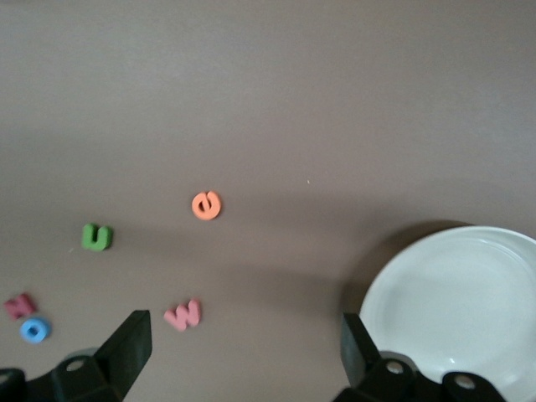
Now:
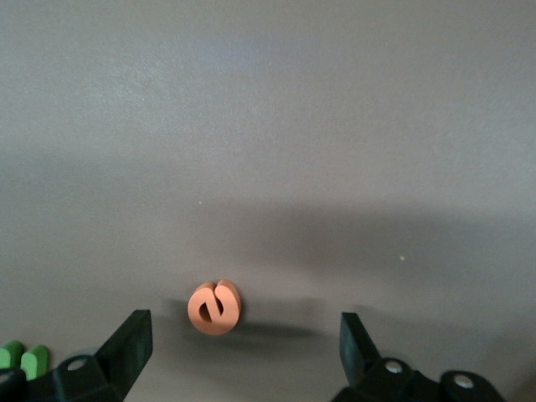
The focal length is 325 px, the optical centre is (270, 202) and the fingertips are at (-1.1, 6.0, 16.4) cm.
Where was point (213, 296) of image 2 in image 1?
[205, 198]
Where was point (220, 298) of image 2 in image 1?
[210, 200]
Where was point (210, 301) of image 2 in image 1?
[204, 201]
